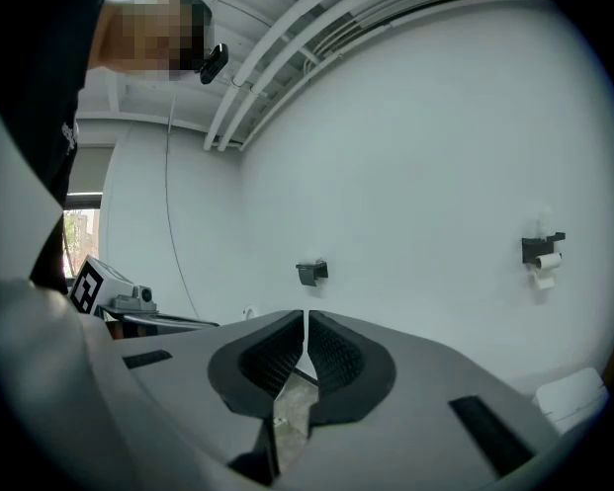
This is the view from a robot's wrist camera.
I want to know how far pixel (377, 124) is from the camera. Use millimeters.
Approx. 591 millimeters.
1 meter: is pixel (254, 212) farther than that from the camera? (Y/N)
Y.
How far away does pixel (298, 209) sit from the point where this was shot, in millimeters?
Approx. 1033 millimeters.
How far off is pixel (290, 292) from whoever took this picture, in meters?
Approx. 1.161 meters.
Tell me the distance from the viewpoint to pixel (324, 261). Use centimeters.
Approx. 90.3 centimeters.
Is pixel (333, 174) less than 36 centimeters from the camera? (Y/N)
N.
